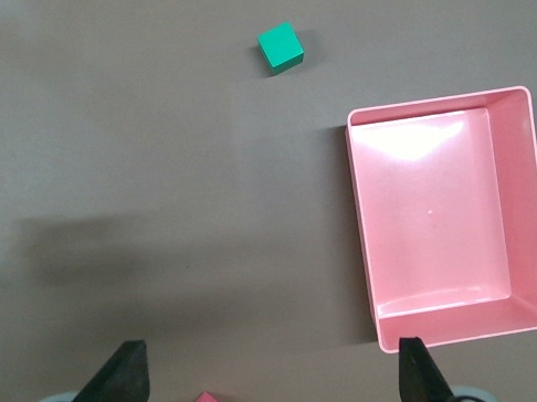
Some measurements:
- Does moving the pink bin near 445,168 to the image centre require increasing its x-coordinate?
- No
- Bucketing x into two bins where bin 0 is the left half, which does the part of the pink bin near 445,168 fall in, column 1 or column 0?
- Column 1
